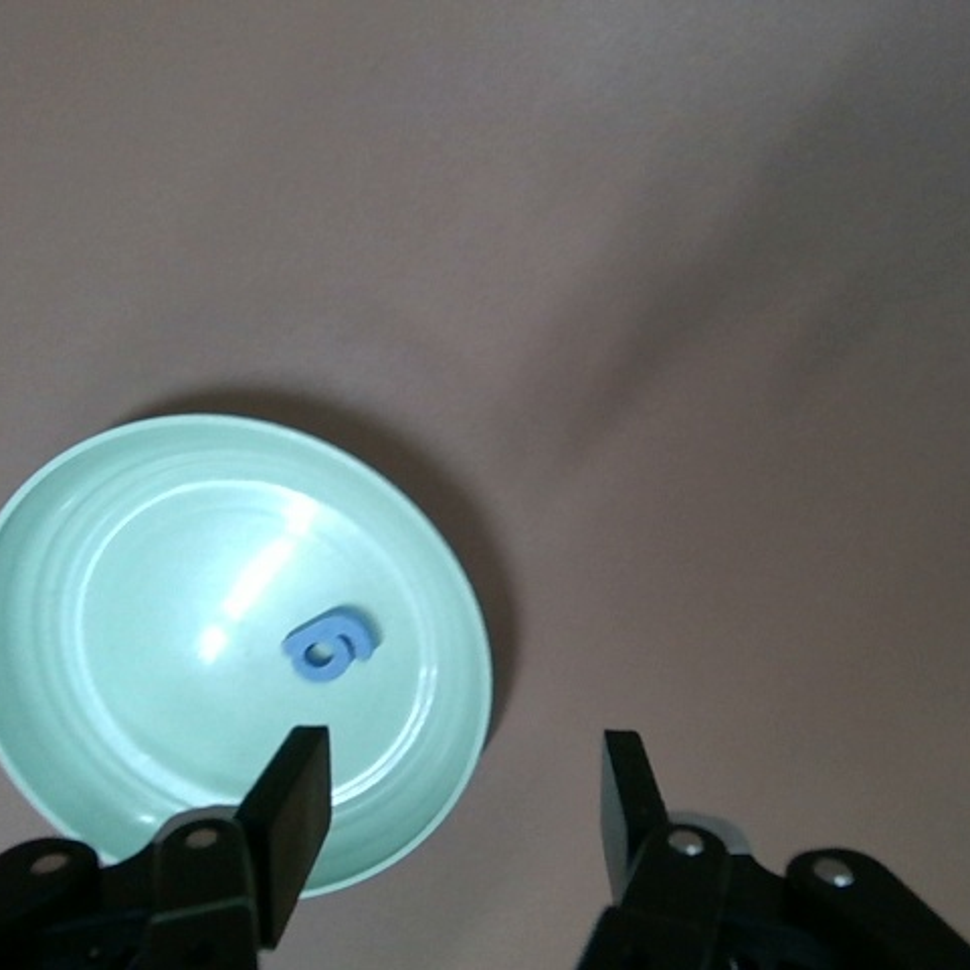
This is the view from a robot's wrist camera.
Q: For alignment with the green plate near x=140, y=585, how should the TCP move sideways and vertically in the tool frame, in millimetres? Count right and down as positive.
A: [-138, -13]
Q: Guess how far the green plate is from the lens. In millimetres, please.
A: 309
